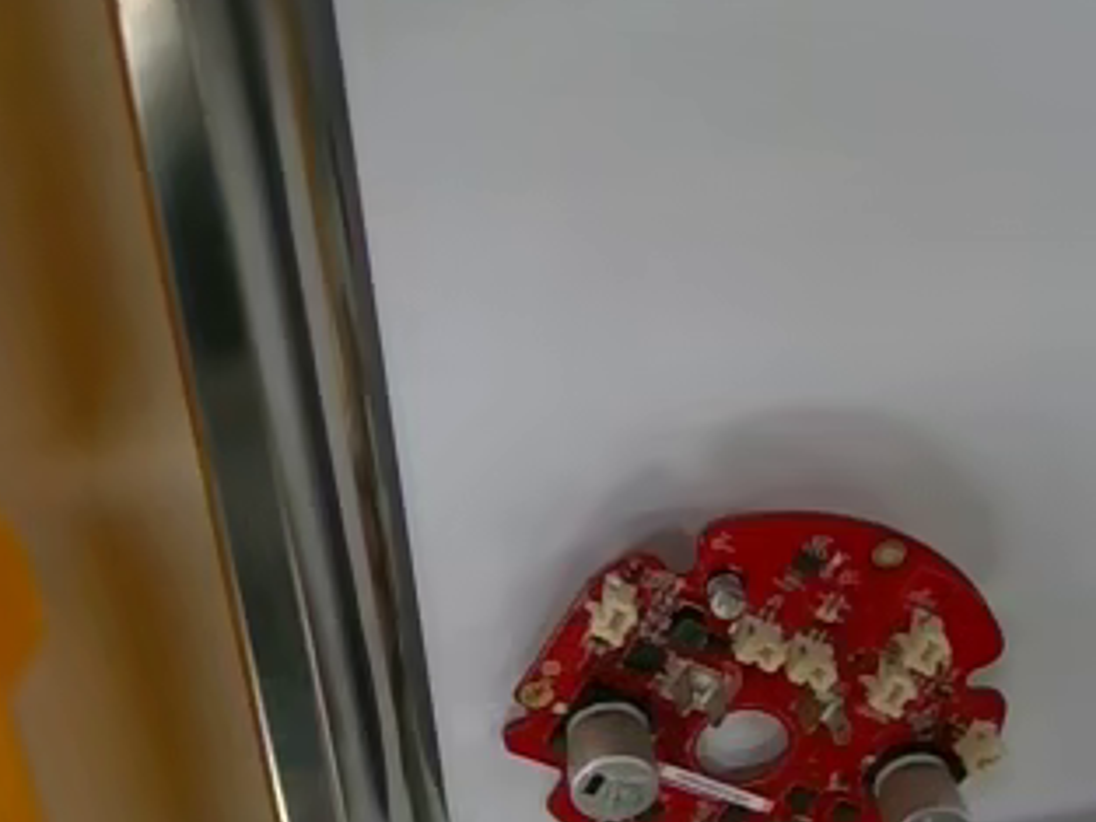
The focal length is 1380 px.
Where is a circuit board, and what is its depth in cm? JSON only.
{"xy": [849, 655], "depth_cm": 25.5}
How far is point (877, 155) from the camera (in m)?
0.237
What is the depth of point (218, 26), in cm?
19.5
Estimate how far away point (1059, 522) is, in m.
0.266
